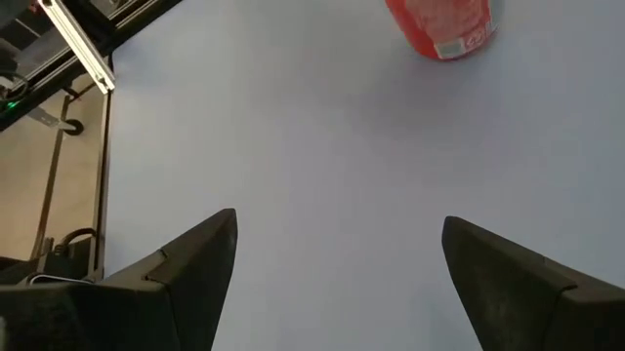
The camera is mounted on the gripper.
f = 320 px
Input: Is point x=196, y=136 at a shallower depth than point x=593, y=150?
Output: Nope.
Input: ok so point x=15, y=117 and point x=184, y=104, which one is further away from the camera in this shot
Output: point x=15, y=117
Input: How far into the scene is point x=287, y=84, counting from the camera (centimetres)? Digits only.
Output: 27.9
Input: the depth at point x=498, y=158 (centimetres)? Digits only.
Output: 17.2
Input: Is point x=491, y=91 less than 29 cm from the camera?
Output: Yep.
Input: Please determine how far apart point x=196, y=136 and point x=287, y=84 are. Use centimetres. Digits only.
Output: 9.9
